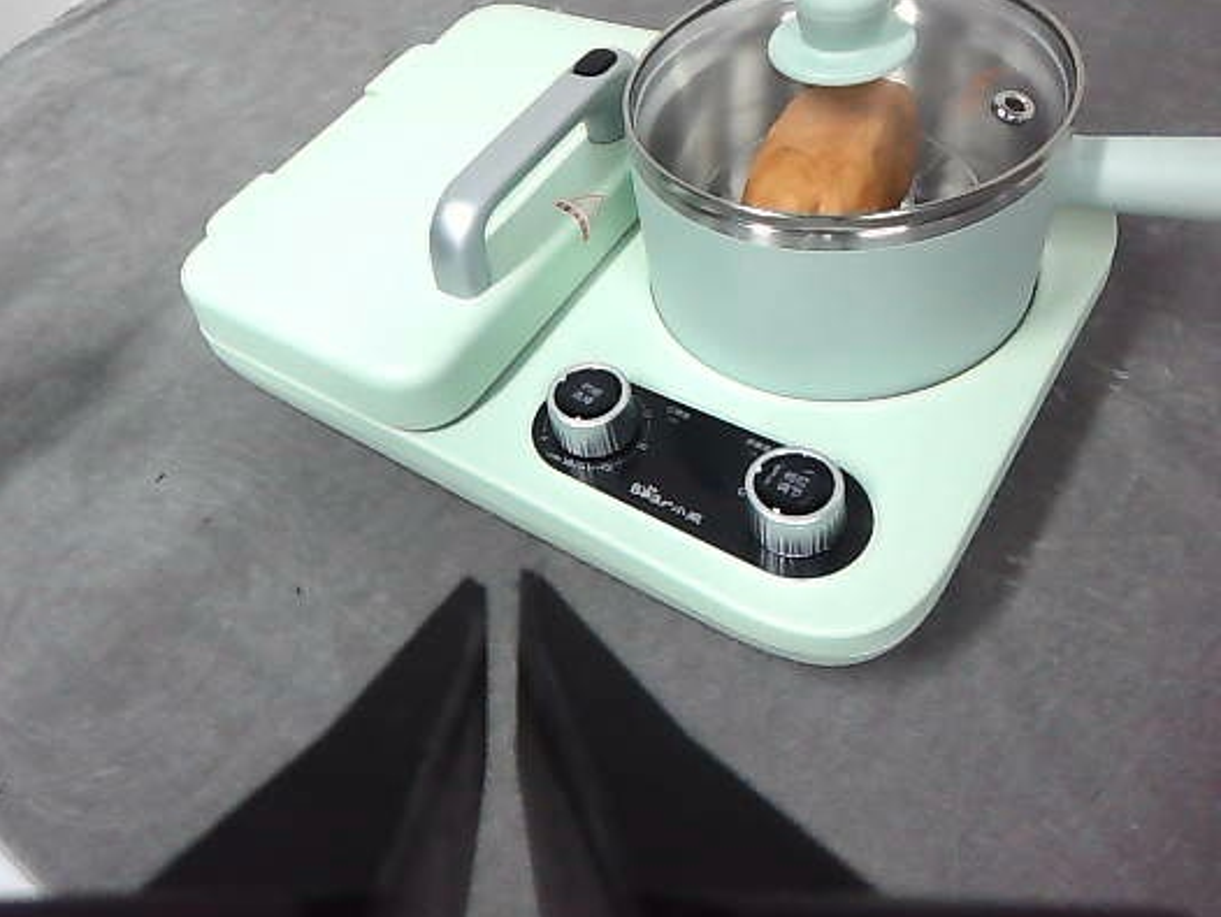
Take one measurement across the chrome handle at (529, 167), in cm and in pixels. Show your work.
Real size ≈ 12.8 cm
Opposite edges: (435, 272), (629, 57)
Size in pixels = sqrt((629 - 435)^2 + (272 - 57)^2) = 290 px
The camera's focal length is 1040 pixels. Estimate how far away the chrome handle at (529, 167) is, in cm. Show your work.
Distance = focal length * real size / size in pixels = 1040 * 12.8 / 290 = 45.9 cm
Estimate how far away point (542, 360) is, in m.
0.444
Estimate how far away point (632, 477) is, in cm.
39.4
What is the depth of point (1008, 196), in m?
0.335
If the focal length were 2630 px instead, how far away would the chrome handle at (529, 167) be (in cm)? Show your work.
Distance = focal length * real size / size in pixels = 2630 * 12.8 / 290 = 116.1 cm
